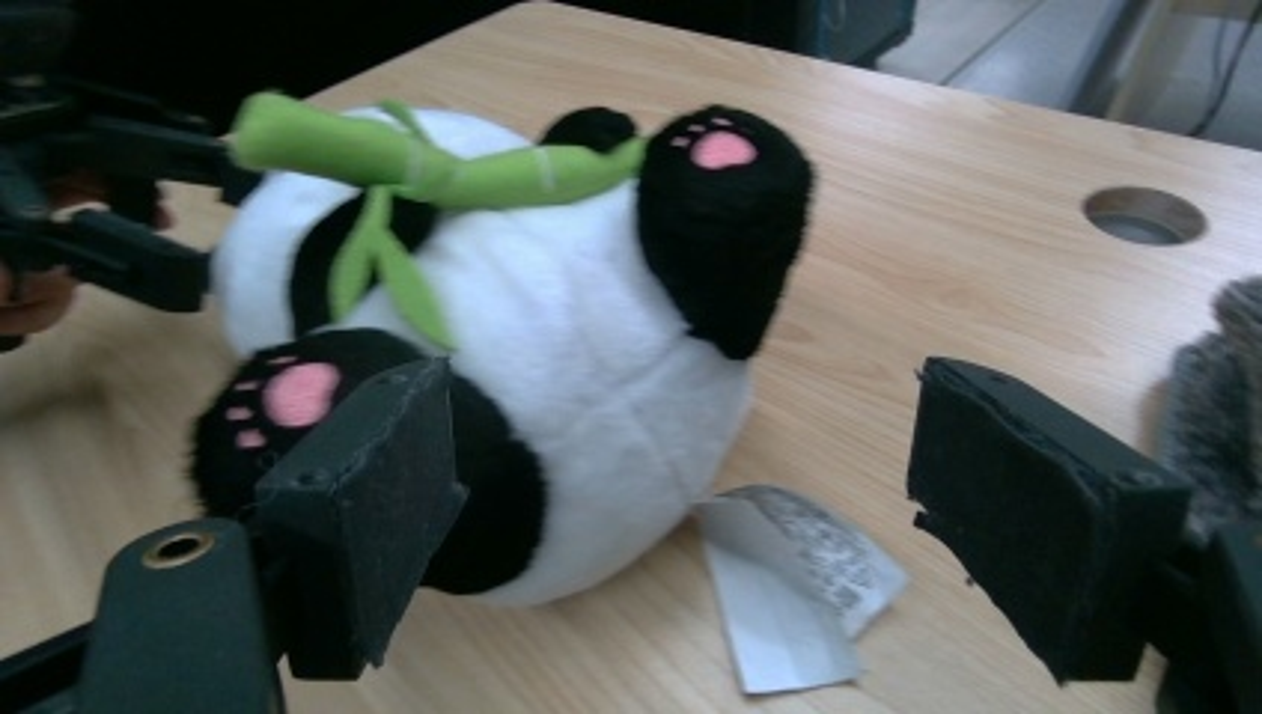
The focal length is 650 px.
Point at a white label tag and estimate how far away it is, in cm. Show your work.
Position in the image: (790, 581)
Opposite edges: (721, 603), (891, 559)
Span in pixels = √((891 − 721)² + (603 − 559)²) = 176 px
Real span ≈ 5.7 cm
Distance from the camera = focal length × real span ÷ span in pixels = 650 × 5.7 ÷ 176 = 21.1 cm
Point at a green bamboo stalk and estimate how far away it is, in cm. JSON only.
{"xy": [433, 165], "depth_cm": 17.0}
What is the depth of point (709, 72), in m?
0.475
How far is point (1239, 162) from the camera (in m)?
0.330
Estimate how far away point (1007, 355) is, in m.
0.261
